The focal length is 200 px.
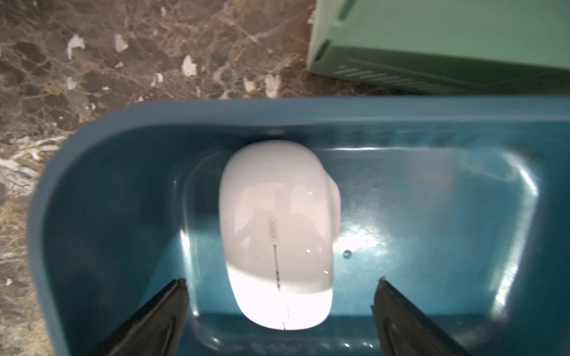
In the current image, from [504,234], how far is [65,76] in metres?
0.273

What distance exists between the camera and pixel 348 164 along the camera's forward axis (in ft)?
0.380

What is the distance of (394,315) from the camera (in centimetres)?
8.1

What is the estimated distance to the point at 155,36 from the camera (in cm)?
10.5

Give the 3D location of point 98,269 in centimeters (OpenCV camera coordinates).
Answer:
(-6.9, 3.3, 7.6)

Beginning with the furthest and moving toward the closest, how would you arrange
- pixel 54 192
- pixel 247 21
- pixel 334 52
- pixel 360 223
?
1. pixel 360 223
2. pixel 247 21
3. pixel 334 52
4. pixel 54 192

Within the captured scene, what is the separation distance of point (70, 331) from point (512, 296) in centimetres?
23.7

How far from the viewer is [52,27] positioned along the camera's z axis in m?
0.105

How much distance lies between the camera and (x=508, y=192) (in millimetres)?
118

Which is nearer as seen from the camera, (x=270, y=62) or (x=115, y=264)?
(x=115, y=264)

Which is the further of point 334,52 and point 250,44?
point 250,44

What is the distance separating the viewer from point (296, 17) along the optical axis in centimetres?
10.2

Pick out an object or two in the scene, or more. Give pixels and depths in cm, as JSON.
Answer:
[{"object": "box floor", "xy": [416, 237], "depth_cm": 12.5}]

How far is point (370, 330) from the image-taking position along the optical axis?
0.141m

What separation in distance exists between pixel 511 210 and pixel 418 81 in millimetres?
104

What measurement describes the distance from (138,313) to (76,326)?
0.025 meters

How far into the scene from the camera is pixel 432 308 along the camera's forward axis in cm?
13.7

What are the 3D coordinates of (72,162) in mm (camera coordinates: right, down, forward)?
(-55, -4, 53)
